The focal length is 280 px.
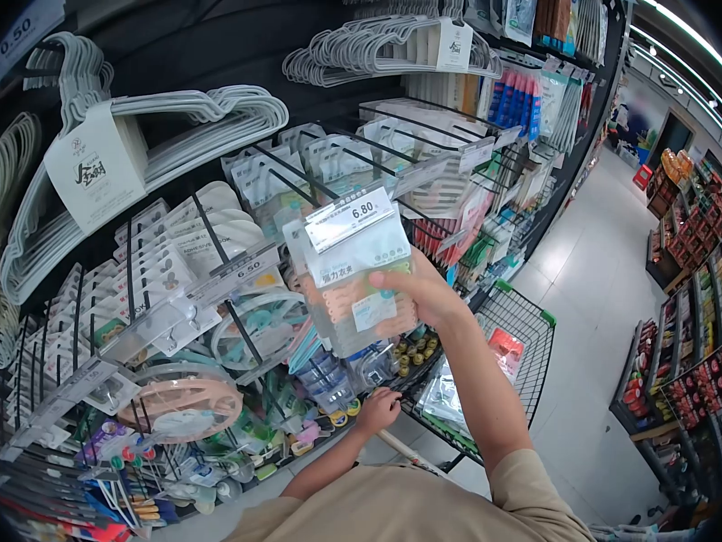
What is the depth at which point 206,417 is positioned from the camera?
54.3 centimetres

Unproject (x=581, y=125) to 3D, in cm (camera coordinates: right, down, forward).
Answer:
(110.8, -73.8, 91.0)

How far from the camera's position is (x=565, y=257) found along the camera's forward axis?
2.327 meters

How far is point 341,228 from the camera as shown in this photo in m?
0.281

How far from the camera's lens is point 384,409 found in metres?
0.616

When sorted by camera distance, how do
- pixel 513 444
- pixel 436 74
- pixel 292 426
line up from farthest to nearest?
pixel 292 426 > pixel 436 74 > pixel 513 444

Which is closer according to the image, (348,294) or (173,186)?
(348,294)

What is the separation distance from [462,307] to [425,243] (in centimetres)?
63.0

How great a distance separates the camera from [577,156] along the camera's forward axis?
120.8 cm

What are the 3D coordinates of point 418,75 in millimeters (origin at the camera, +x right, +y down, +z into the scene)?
(148, -497, 567)

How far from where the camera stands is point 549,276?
7.251 ft

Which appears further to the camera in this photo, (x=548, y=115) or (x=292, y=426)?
(x=292, y=426)

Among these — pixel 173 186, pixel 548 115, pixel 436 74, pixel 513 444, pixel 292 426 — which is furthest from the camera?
pixel 292 426

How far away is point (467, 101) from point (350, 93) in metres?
0.301

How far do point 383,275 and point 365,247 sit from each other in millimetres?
36

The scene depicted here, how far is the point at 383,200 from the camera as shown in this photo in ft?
0.975

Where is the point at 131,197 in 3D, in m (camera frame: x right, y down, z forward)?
(-0.239, -0.079, 0.208)

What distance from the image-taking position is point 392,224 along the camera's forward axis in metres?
0.311

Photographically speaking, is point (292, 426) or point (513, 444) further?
point (292, 426)

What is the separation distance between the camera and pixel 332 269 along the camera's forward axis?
292mm

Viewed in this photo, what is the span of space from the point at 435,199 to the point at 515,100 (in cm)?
37.1

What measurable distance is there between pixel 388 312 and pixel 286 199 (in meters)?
0.287

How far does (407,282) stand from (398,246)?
0.137ft
